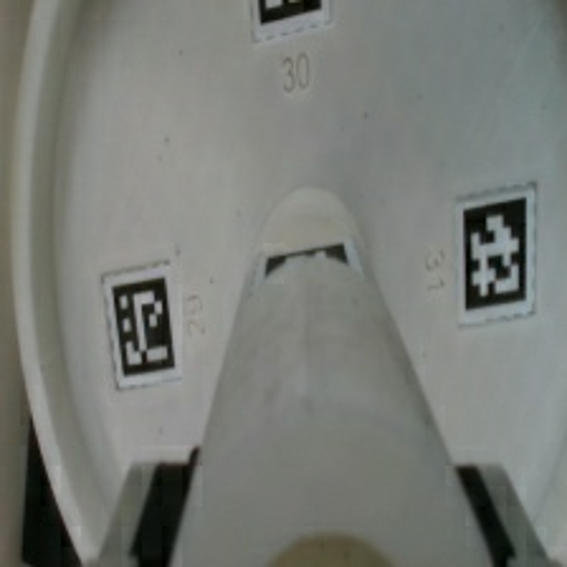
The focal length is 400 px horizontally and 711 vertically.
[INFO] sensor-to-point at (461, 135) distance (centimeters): 13.2
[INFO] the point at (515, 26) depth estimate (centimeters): 12.6
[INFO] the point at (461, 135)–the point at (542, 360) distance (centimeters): 5.3
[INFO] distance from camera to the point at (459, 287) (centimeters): 13.8
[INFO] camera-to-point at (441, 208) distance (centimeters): 13.5
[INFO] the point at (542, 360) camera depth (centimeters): 13.9
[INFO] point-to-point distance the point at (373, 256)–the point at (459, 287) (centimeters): 3.0
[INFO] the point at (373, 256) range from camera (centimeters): 13.9
